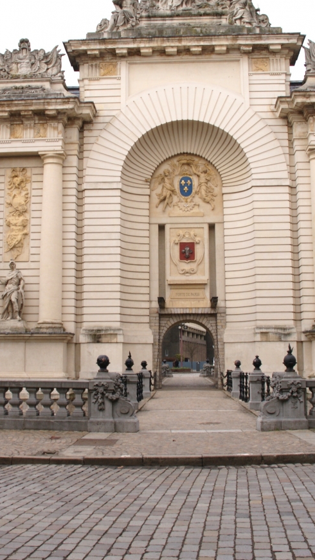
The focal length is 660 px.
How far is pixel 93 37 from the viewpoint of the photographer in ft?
98.3

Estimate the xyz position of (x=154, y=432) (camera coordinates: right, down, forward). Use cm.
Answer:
(-7, 335, 1481)

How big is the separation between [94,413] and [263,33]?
2116 centimetres

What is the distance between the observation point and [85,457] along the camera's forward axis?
1137cm

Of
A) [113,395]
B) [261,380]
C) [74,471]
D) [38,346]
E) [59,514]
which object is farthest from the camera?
[38,346]

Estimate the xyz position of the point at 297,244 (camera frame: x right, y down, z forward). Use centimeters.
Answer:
(608, -156, 2891)

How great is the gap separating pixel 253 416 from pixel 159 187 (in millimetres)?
15571

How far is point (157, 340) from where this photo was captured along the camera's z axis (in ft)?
102

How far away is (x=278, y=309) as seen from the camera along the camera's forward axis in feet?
92.9

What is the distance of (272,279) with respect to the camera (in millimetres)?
28565

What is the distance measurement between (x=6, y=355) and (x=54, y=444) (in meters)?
14.7

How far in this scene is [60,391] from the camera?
15.3 m

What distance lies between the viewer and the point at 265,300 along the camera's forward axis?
93.3 ft

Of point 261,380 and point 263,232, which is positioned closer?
point 261,380

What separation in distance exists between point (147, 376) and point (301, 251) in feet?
27.7

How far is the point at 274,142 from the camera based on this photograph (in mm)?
29279

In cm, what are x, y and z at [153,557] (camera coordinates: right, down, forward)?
(-4, 245, 603)

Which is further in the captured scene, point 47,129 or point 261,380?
point 47,129

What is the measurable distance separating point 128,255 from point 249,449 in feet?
61.8

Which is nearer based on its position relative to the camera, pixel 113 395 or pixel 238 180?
pixel 113 395

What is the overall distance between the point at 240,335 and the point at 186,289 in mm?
3601

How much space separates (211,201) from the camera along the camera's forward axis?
103 ft

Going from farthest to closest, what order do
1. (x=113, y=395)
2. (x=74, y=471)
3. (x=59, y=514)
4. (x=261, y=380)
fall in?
(x=261, y=380) → (x=113, y=395) → (x=74, y=471) → (x=59, y=514)
